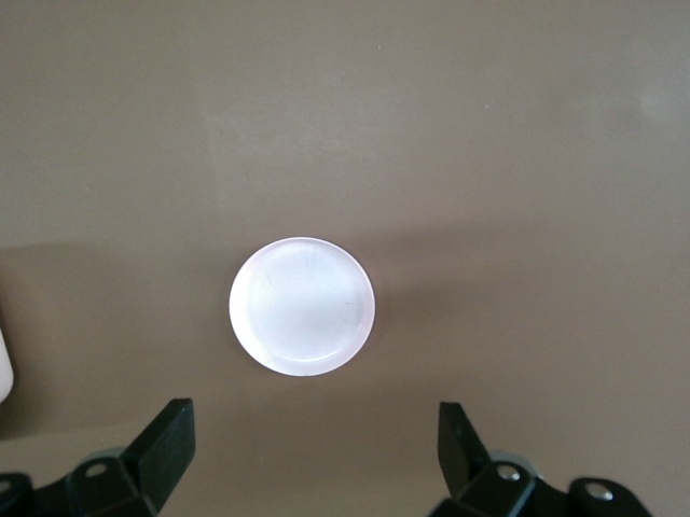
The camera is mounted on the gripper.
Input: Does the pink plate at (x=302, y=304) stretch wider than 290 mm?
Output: No
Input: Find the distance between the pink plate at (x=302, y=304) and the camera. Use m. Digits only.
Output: 0.550
